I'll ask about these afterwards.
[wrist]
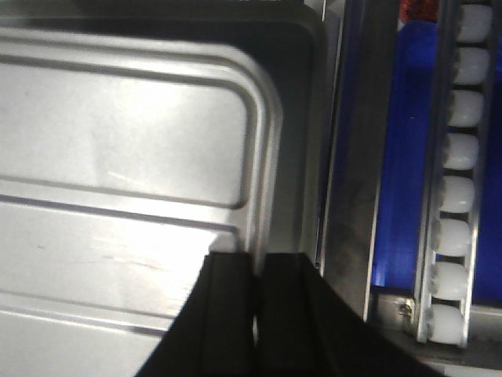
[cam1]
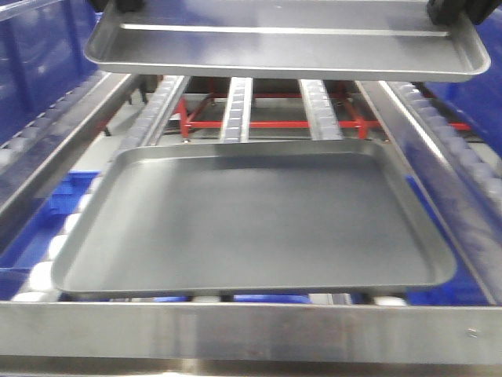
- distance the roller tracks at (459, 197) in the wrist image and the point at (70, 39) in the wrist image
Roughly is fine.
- About 28 cm
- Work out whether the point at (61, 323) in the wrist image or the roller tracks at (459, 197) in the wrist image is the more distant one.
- The roller tracks at (459, 197) in the wrist image
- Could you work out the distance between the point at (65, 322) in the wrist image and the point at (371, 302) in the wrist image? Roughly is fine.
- About 23 cm
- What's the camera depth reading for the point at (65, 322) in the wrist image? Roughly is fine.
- About 14 cm
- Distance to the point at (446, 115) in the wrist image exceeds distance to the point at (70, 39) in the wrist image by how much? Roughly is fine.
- About 18 cm
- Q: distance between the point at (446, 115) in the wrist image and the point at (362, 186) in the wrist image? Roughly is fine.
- About 8 cm
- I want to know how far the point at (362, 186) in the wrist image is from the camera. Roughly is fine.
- About 30 cm
